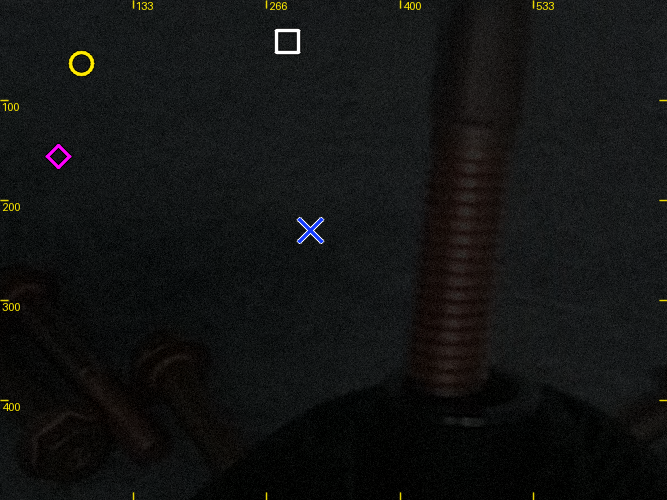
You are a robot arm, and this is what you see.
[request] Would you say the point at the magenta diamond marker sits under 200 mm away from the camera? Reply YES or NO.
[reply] NO.
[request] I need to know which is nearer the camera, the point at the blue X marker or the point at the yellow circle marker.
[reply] The point at the blue X marker.
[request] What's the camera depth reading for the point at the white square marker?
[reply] 415 mm.
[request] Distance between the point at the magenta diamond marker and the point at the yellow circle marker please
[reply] 64 mm.
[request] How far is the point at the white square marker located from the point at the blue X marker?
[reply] 126 mm.
